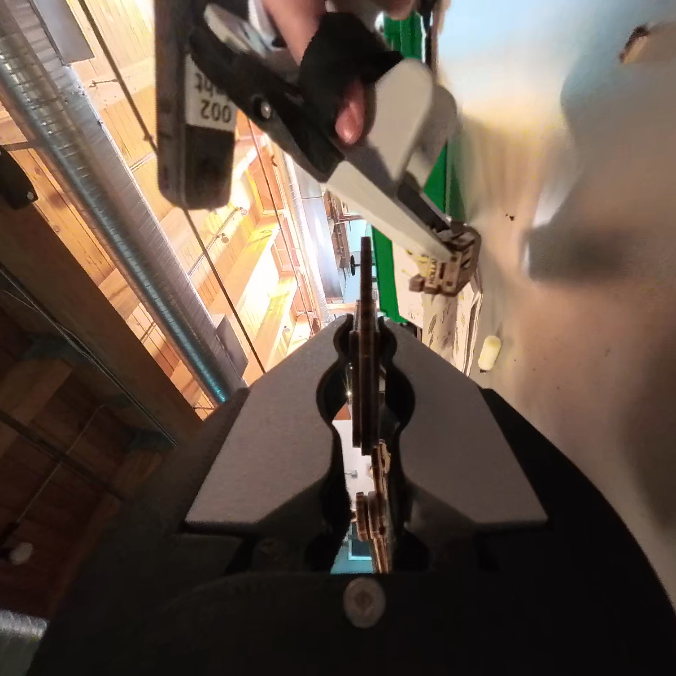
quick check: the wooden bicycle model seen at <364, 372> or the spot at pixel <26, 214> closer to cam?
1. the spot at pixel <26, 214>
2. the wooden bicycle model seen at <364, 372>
2
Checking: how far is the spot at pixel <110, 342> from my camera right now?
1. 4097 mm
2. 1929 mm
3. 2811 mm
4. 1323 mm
3
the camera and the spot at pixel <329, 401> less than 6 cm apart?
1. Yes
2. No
2
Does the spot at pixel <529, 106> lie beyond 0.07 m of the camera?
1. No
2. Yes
2
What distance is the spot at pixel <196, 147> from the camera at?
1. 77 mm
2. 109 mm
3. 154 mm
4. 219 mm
4
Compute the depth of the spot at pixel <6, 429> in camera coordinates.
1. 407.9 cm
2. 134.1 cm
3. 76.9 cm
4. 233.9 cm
4
